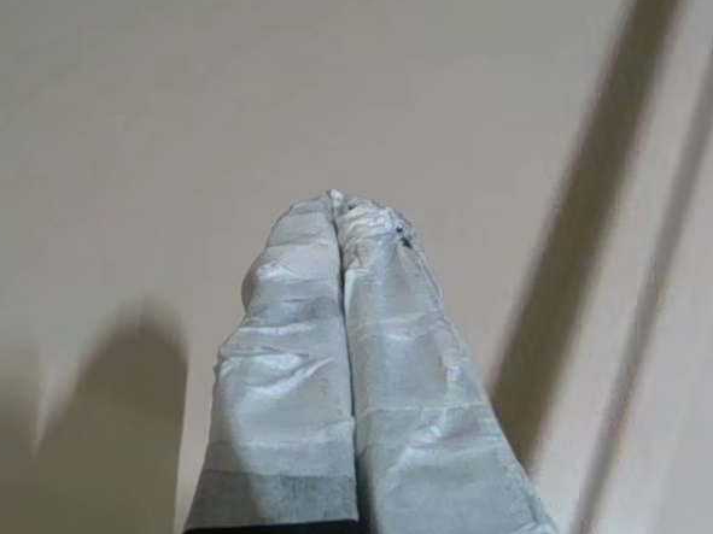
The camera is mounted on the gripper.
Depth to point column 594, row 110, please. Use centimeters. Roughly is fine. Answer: 27 cm
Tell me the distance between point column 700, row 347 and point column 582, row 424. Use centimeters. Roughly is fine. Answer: 4 cm
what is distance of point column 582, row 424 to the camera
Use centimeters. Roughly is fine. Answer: 22 cm
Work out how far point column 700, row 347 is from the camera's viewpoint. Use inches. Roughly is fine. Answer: 9 in
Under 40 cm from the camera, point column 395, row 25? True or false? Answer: true
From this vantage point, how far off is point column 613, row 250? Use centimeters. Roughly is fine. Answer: 24 cm
